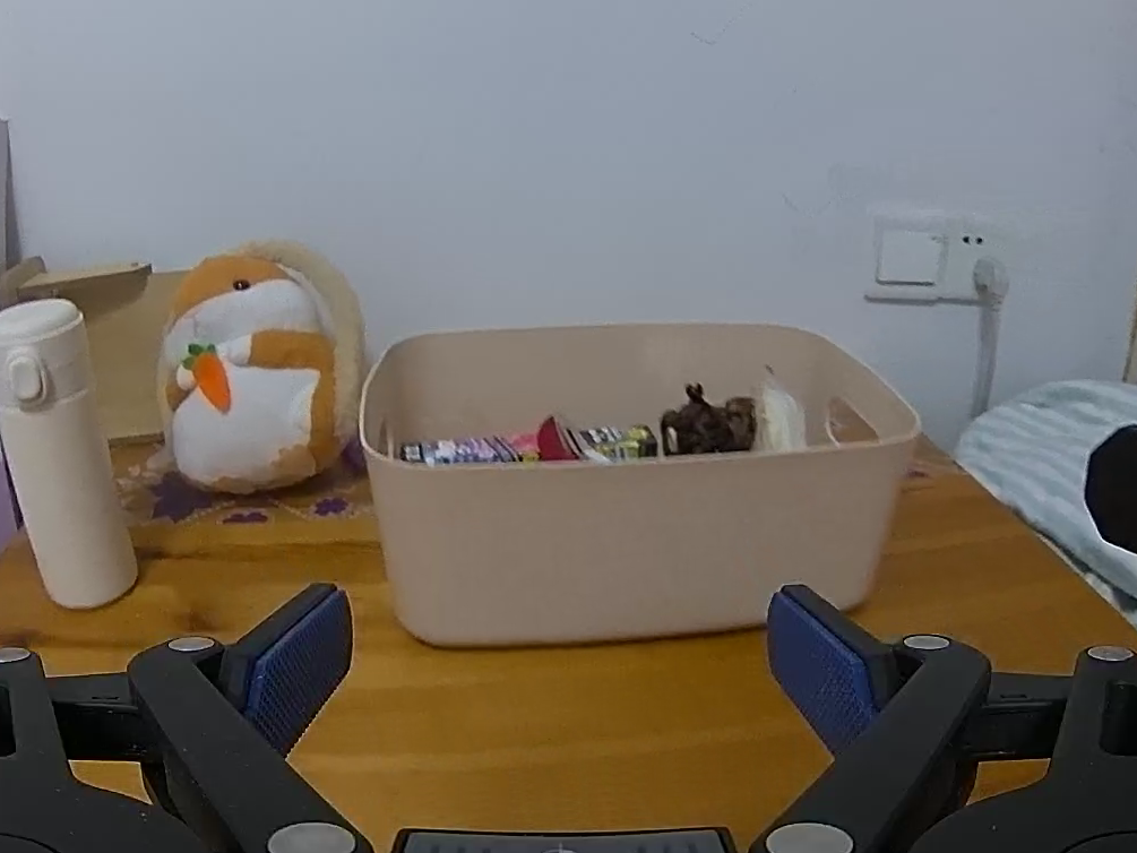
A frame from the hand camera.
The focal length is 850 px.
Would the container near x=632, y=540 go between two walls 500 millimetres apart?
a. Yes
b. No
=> a
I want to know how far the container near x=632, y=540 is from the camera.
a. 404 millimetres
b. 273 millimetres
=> a
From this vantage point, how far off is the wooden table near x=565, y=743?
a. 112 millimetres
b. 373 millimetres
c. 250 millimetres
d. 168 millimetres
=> b
